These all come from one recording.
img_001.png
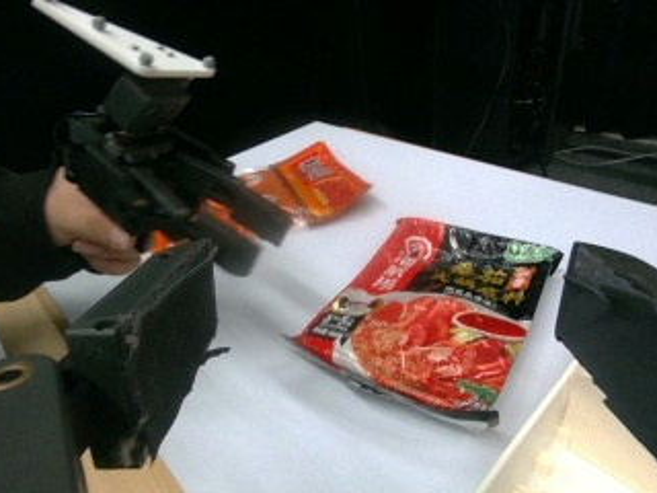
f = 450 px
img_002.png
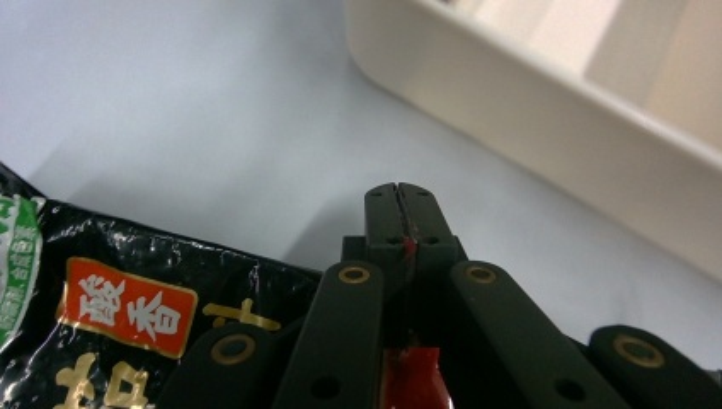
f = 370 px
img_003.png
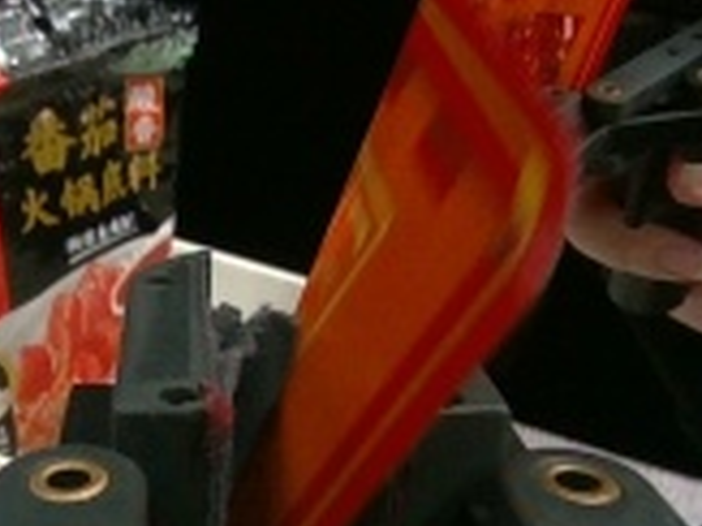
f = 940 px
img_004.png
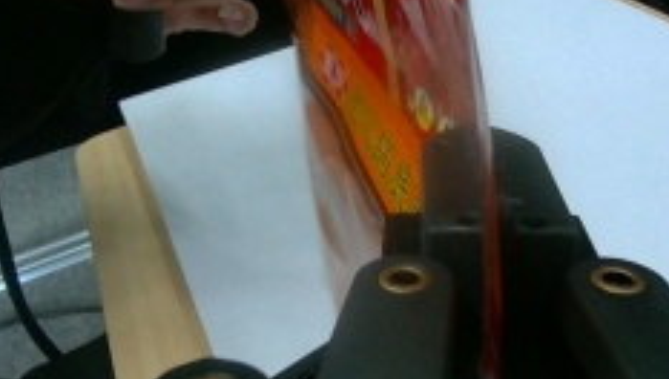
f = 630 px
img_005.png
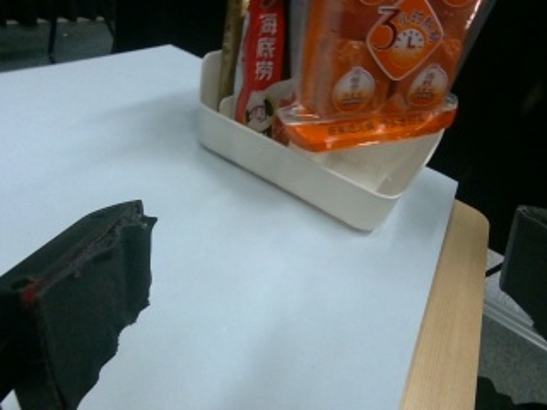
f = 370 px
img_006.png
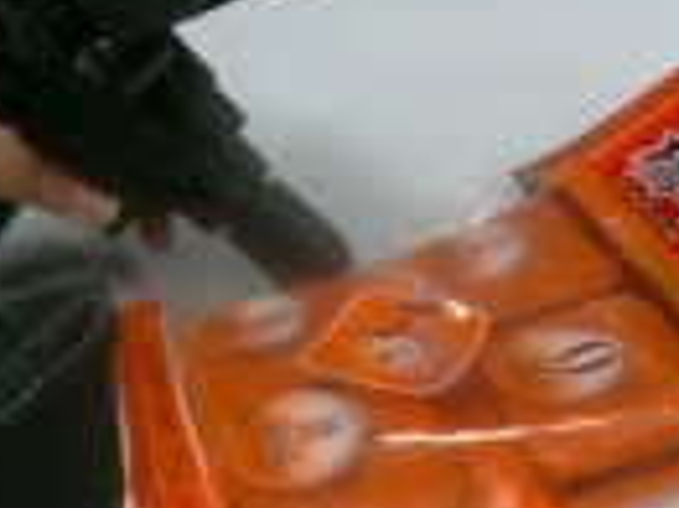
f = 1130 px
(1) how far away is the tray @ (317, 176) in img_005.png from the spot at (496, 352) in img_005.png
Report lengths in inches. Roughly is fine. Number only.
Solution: 46
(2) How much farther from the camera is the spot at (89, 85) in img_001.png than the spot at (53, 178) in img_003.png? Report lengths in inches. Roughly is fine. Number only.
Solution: 29
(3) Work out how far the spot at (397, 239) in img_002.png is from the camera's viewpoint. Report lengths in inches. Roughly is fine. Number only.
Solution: 3
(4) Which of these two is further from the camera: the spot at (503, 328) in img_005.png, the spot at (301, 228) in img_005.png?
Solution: spot at (503, 328) in img_005.png
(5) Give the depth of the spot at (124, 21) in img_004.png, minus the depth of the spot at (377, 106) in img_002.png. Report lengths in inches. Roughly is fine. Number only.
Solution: 6
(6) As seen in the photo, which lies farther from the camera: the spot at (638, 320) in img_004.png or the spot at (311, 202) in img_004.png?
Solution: spot at (311, 202) in img_004.png
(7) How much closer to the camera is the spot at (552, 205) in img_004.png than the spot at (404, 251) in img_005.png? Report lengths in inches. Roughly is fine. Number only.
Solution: 11
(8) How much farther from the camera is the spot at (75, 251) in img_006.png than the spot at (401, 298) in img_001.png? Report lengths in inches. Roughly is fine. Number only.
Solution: 6
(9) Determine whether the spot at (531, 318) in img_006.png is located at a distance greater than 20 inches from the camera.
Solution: No
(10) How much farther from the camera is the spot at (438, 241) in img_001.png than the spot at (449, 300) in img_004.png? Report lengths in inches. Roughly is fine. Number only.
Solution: 14
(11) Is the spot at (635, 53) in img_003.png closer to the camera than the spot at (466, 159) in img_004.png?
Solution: No
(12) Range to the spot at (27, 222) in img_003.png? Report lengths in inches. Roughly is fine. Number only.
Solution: 14
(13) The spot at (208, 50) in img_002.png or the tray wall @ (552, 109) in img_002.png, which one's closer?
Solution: tray wall @ (552, 109) in img_002.png
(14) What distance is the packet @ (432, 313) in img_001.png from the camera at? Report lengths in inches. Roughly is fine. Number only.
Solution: 13
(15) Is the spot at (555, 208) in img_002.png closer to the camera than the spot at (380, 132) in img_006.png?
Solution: Yes
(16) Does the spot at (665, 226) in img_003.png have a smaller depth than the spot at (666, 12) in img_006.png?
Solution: Yes
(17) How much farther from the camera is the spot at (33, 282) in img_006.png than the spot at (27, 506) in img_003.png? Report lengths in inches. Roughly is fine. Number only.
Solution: 16
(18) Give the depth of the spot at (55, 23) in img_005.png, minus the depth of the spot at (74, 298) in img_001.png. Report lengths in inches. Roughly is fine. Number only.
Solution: 55
